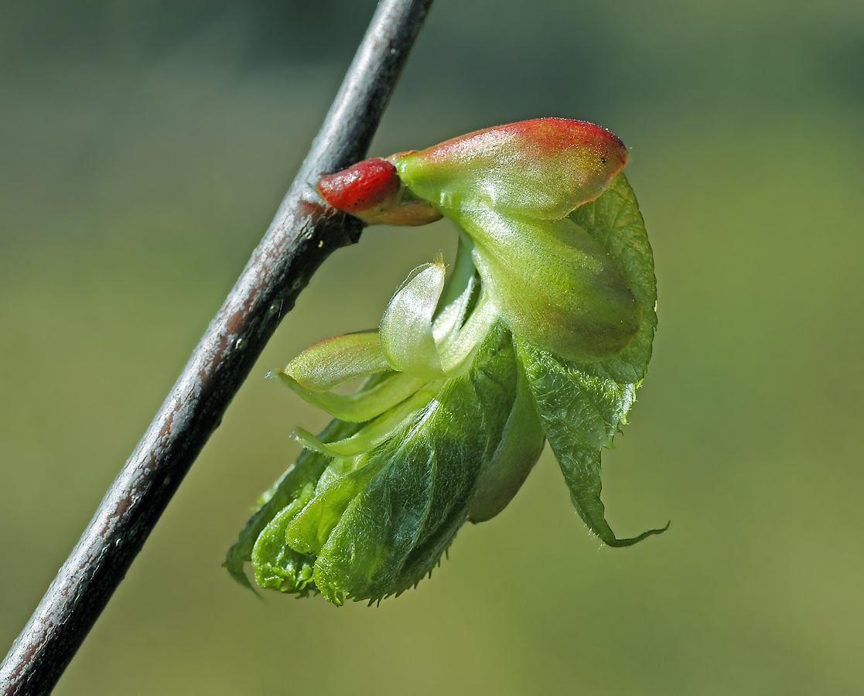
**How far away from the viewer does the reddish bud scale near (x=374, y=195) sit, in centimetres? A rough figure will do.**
5 cm

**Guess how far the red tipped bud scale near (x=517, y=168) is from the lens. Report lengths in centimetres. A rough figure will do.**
5 cm

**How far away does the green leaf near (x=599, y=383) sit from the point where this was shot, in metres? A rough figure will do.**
0.05 m

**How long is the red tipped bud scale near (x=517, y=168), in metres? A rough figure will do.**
0.01 m

